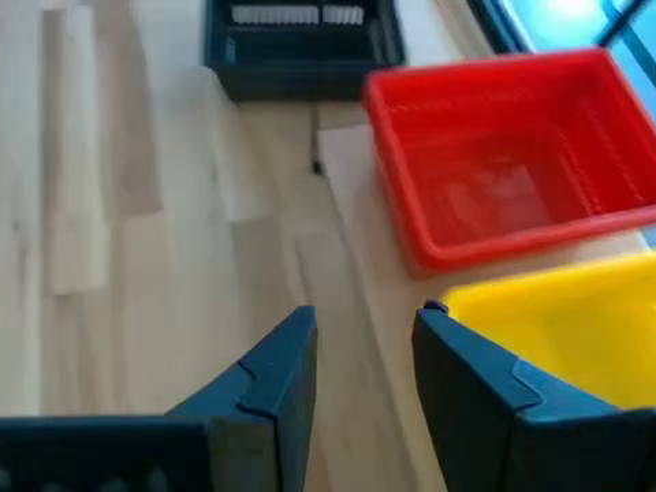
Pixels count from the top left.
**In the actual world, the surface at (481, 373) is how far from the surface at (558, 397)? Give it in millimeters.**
11 millimetres

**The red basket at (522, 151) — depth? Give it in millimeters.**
324 millimetres

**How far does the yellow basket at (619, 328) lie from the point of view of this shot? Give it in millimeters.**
268 millimetres

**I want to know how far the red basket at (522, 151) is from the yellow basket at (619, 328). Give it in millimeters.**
136 millimetres

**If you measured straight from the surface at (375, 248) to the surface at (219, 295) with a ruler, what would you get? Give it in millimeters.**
114 millimetres

